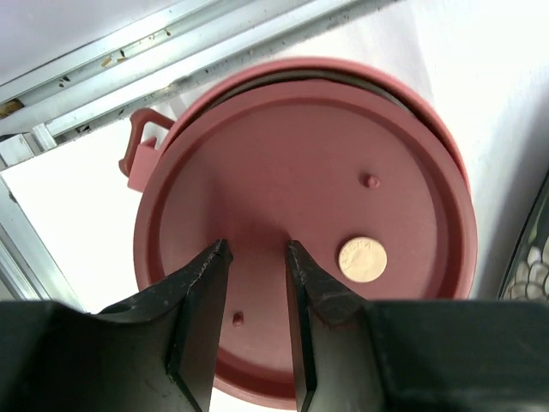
1. Packing a shelf left to right in the order shown in the photo, does the lid @ x=319, y=163 go in before or after the small handle @ x=143, y=116?
After
2. Would pushing the lid @ x=319, y=163 to the right, as seen from the camera, move it toward the small handle @ x=143, y=116?
No
